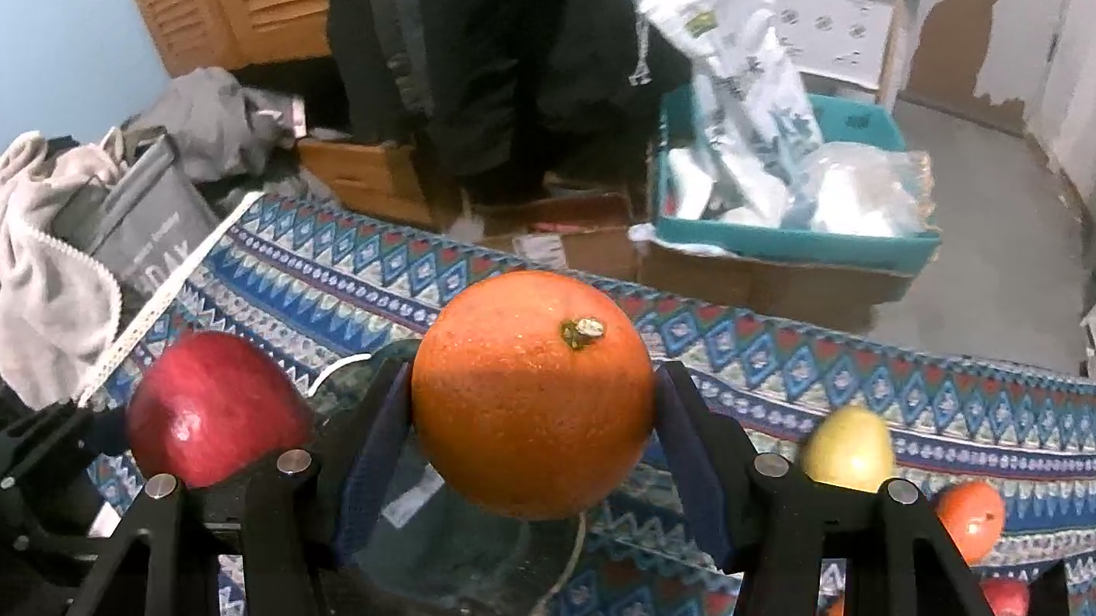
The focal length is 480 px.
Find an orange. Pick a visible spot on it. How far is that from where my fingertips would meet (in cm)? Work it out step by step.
Where the fingertips would meet: pixel (536, 381), depth ≈ 12.9 cm
Orange: pixel (533, 386), depth ≈ 9.5 cm
Forward = object depth − fingertip depth = 9.5 − 12.9 = -3.4 cm
Right of the fingertips ≈ -0.1 cm
Down from the fingertips ≈ -0.9 cm
Distance = √(forward² + right² + down²) = √((-3.4)² + (-0.1)² + (-0.9)²) = 3.5 cm
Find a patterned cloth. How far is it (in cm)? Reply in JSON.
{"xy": [369, 292], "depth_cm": 45.1}
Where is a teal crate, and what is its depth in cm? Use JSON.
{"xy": [845, 120], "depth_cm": 57.7}
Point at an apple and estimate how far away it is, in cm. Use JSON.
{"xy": [213, 404], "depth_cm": 12.1}
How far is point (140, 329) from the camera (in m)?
0.417
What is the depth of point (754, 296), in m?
0.524
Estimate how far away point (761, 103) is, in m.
0.486
